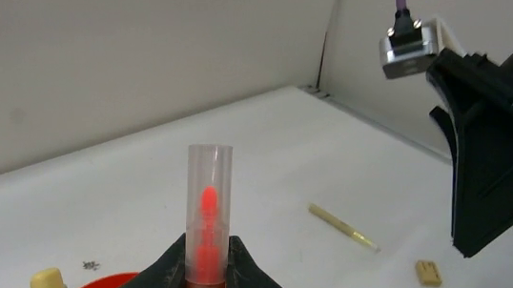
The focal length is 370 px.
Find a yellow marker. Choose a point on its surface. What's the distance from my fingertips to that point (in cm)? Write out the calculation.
Where the fingertips would meet: at (209, 241), depth: about 14.9 cm
Yellow marker: at (346, 229), depth: about 52.7 cm
Forward = object depth - fingertip depth = 52.7 - 14.9 = 37.8 cm
Right of the fingertips: about 18.0 cm
Down from the fingertips: about 2.5 cm
Total distance = sqrt(forward^2 + right^2 + down^2) = sqrt(37.8^2 + 18.0^2 + 2.5^2) = 41.9 cm
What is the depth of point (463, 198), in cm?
22.4
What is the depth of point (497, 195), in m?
0.216
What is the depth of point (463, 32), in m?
0.676
